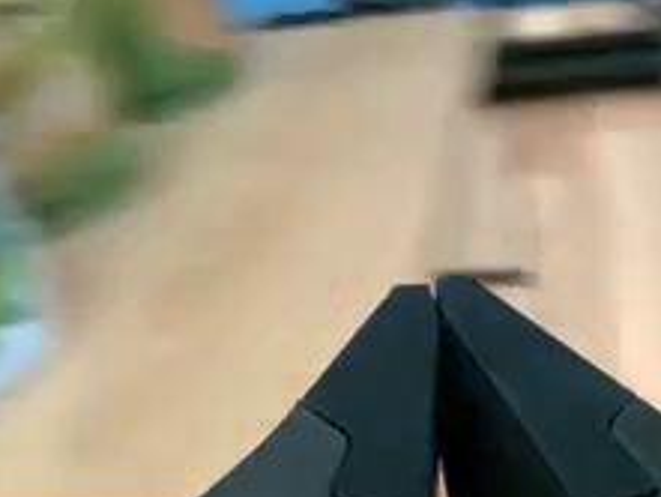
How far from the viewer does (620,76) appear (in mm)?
659

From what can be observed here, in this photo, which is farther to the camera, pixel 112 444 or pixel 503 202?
pixel 503 202

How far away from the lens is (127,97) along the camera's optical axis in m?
0.376

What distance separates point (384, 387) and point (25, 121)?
24.5cm

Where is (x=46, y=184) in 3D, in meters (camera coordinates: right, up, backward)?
(-0.090, 0.021, -0.308)

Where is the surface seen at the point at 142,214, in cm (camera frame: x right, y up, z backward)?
(-6.2, 1.2, -32.1)

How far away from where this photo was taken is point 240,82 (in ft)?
1.334

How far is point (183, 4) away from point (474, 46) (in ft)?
0.396

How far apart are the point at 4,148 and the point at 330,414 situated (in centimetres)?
25.0

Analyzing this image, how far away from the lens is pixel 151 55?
14.49 inches

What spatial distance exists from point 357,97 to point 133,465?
193 mm

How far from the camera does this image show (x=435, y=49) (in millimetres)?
401

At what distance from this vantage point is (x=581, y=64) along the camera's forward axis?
68.3 centimetres

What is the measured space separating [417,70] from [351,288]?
0.152 meters

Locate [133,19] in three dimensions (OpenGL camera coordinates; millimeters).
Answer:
(-74, 87, -359)

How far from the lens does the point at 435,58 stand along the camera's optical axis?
39.1 cm

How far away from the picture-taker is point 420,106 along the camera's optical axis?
355 mm

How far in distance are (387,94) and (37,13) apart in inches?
5.36

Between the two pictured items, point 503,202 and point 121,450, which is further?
point 503,202

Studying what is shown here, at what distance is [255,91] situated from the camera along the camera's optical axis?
39.4 centimetres
